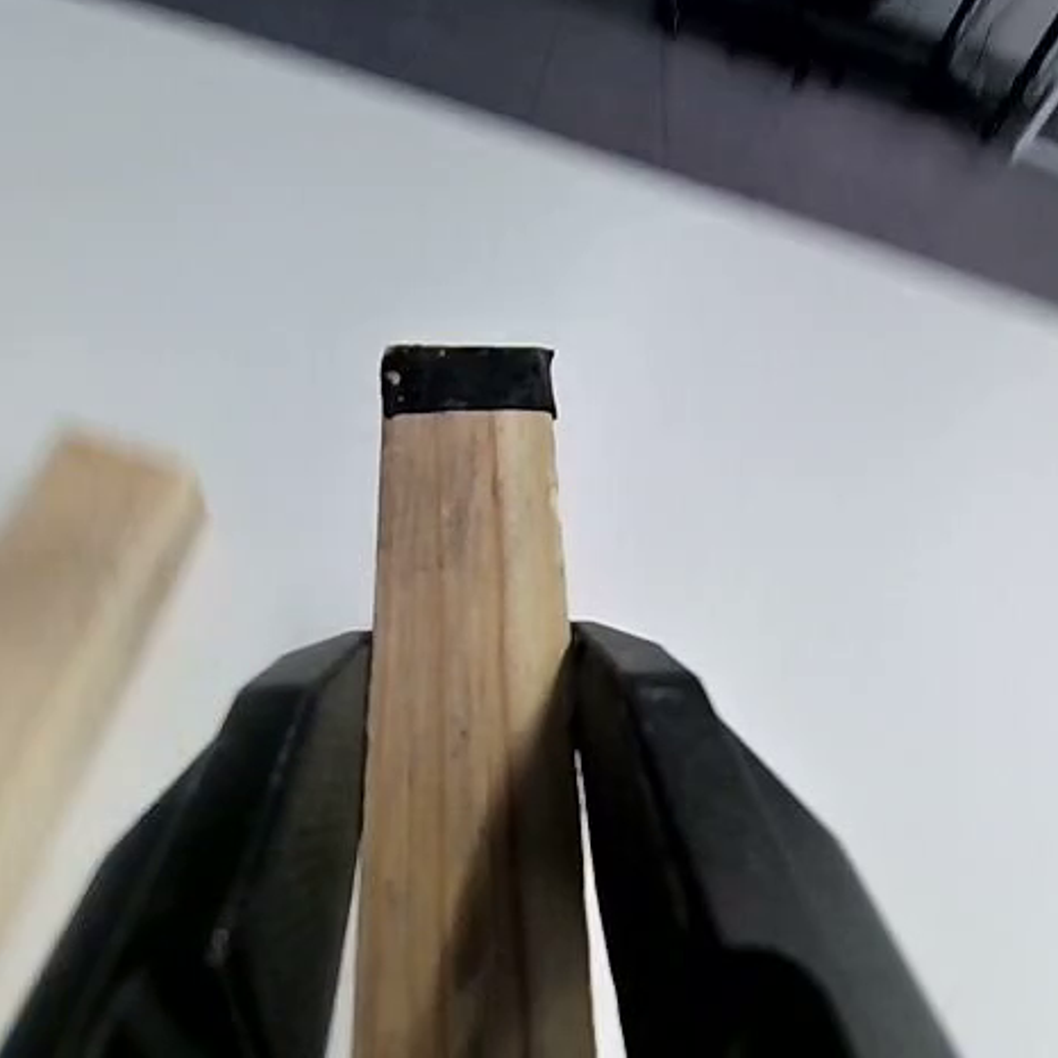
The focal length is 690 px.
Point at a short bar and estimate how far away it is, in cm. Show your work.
Position in the image: (466, 536)
Edge pixels: (368, 701), (564, 701)
Span in pixels = 564 − 368 = 196 px
True span ≈ 2.6 cm
Depth = focal length × true span ÷ span in pixels = 690 × 2.6 ÷ 196 = 9.2 cm
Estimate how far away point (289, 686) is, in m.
0.076
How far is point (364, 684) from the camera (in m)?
0.092
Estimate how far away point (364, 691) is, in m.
0.091
